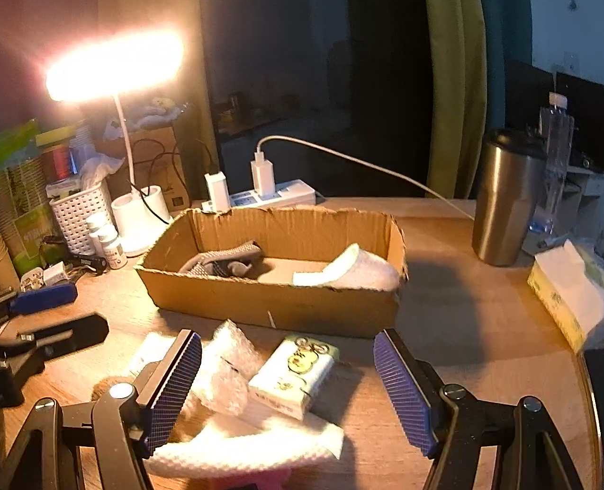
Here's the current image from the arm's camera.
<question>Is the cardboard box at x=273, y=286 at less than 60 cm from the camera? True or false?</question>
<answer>true</answer>
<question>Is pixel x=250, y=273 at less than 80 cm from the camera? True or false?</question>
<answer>true</answer>
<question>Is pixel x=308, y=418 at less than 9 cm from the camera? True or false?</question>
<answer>false</answer>
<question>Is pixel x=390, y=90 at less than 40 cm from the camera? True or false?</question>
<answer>false</answer>
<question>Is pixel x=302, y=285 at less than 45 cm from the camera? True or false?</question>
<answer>true</answer>
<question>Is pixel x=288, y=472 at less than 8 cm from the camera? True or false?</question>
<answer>false</answer>
